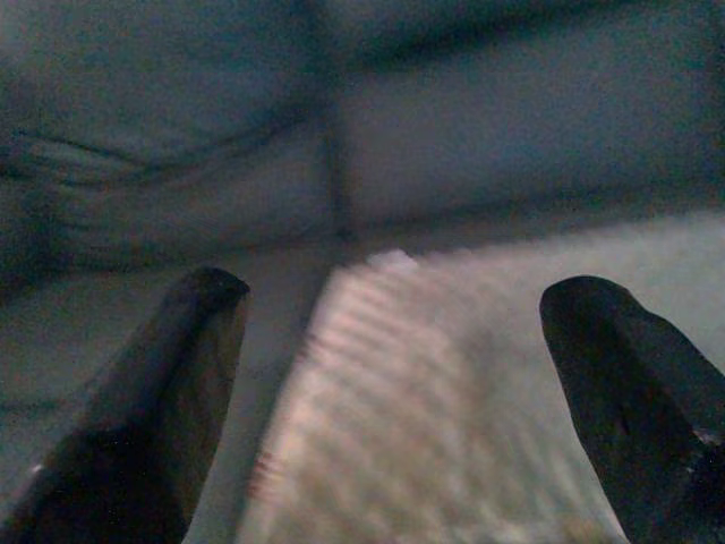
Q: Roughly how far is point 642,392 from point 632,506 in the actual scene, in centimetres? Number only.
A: 1.8
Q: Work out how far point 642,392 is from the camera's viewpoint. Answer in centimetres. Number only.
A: 6.6
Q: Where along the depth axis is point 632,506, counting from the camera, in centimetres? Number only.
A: 6.9
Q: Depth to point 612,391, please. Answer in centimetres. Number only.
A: 7.3
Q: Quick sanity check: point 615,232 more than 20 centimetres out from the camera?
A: yes
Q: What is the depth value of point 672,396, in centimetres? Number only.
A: 6.1
